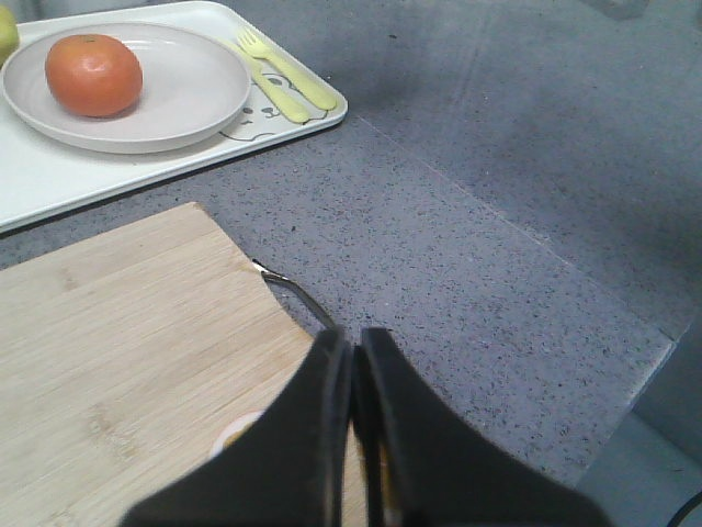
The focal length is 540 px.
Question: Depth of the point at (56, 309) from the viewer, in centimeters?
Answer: about 30.6 cm

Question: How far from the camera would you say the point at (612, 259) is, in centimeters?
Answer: about 43.8 cm

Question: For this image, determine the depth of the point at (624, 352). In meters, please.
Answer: about 0.371 m

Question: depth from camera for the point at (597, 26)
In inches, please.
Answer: about 32.2 in

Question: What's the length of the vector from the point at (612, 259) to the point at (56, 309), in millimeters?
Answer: about 400 mm

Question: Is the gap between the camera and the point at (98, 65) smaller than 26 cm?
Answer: nope

